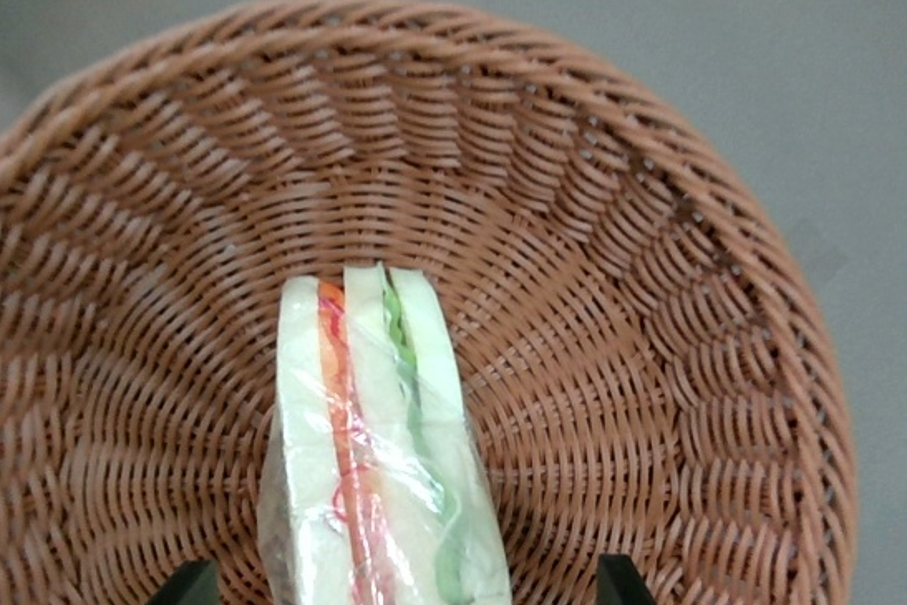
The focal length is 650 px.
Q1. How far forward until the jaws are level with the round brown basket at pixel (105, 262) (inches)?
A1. 2.8

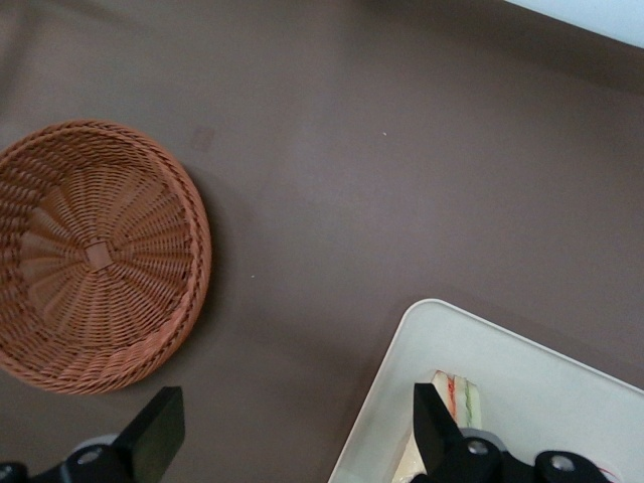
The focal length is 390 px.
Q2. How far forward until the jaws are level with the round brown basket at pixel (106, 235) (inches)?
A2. 11.8

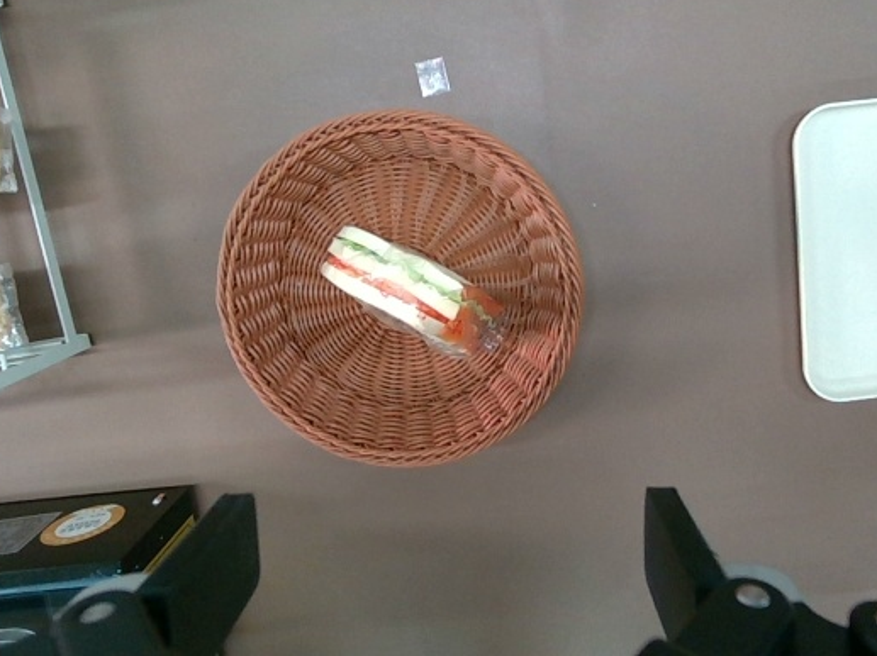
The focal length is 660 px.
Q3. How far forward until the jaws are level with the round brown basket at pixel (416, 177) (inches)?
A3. 16.2

